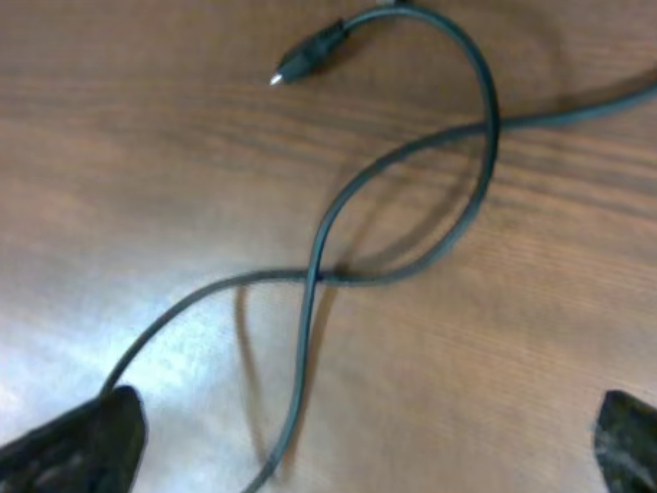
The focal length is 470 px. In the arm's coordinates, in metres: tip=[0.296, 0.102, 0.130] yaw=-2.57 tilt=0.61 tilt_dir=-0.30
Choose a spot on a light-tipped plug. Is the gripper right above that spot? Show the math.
Light-tipped plug: at (310, 52)
Going straight down, the gripper lands at: (493, 333)
Error right in the picture ≈ -0.089 m
Error up in the picture ≈ 0.141 m
Picture right, in the arm's axes = (cos(yaw), sin(yaw)) = (cos(-2.57), sin(-2.57)) = (-0.841, -0.541)
Picture up, in the arm's axes = (-sin(yaw), cos(yaw)) = (0.541, -0.841)
Move = error right * picture right + error up * picture up = -0.089 * (-0.841, -0.541) + 0.141 * (0.541, -0.841) = (0.151, -0.070) m
New position = tip + move = (0.296, 0.102) + (0.151, -0.070) = (0.447, 0.032) m
Length of the move = sqrt(0.151^2 + (-0.070)^2) = 0.166 m
Lined up (within 0.02 m)? 0.166 >= 0.02, so no
